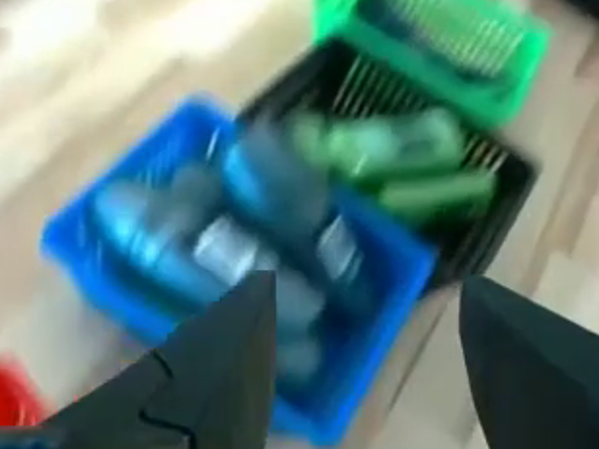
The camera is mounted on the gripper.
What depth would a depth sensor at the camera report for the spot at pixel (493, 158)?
15.2 inches
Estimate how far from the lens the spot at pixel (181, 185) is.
11.6 inches
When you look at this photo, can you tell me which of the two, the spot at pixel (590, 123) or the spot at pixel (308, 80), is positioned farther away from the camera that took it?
the spot at pixel (590, 123)
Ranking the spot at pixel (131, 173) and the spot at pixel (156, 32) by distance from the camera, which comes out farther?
the spot at pixel (156, 32)
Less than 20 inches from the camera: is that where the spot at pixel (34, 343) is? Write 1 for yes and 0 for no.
1
